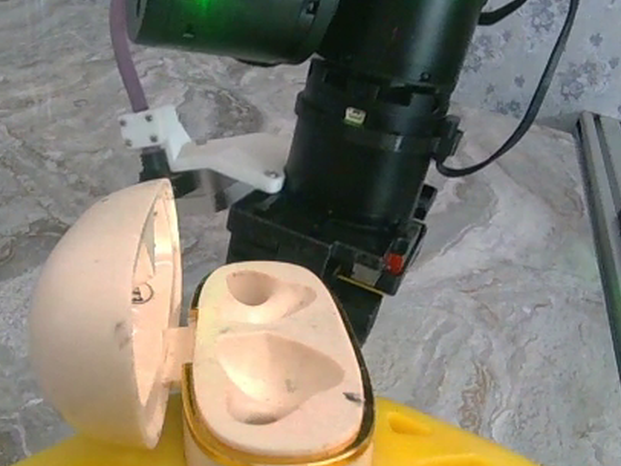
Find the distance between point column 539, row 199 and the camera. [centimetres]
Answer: 53.4 cm
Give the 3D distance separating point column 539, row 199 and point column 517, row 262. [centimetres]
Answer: 10.5 cm
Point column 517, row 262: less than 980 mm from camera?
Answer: Yes
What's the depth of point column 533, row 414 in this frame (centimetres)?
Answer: 34.0 cm
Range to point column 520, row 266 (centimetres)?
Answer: 44.9 cm
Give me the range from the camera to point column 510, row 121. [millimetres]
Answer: 652 mm
